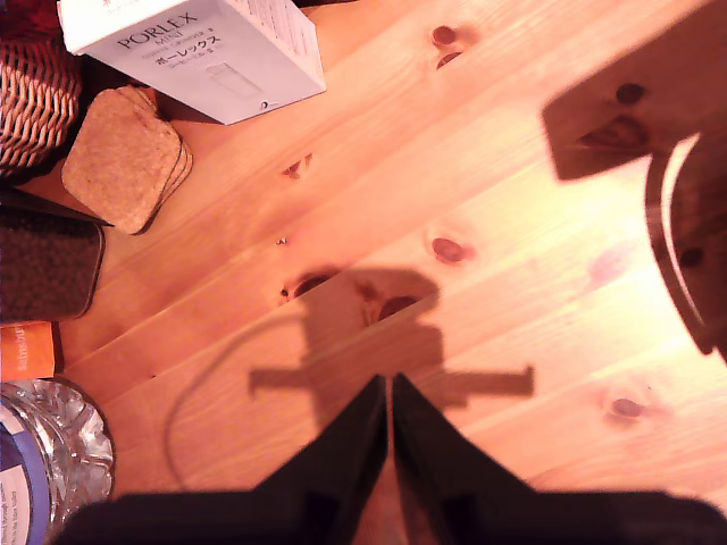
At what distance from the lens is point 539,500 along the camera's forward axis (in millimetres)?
56

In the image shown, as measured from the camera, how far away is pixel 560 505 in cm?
5.5

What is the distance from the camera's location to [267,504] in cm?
5.7

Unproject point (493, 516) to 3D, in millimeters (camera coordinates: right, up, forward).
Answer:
(13, -26, 54)

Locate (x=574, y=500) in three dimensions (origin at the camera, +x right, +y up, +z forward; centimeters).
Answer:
(2.2, -2.5, 5.6)

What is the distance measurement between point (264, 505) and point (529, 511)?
1.13 inches

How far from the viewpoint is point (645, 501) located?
0.181 feet

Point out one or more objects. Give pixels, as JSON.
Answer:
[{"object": "box", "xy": [193, 50]}, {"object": "coasters", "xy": [122, 158]}, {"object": "basket", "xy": [34, 98]}]

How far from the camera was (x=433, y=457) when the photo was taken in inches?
3.49

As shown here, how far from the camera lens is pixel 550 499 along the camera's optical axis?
56mm

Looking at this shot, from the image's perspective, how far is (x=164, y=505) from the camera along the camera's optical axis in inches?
2.25

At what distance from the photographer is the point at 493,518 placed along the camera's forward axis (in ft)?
0.175
